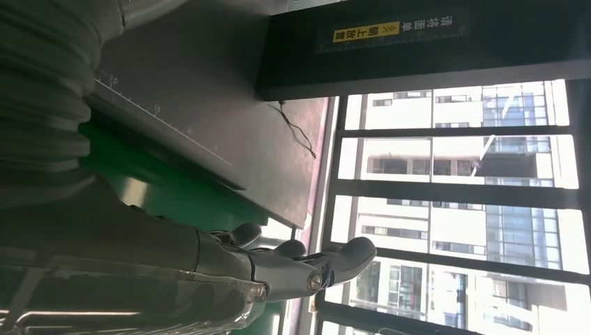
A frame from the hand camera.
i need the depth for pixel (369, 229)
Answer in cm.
258.5 centimetres
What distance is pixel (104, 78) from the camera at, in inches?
9.7 inches
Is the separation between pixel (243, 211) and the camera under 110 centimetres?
yes
